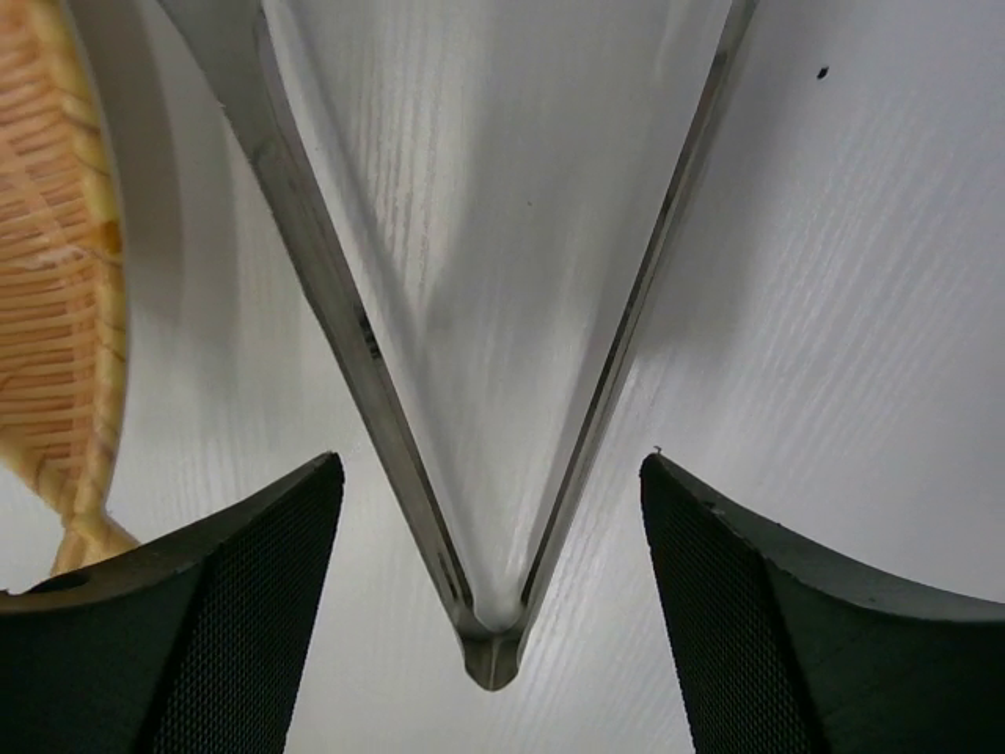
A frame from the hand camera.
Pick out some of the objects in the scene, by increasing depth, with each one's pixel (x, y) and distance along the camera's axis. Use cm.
metal tongs: [231, 43]; 14.4 cm
yellow wicker basket: [63, 341]; 16.9 cm

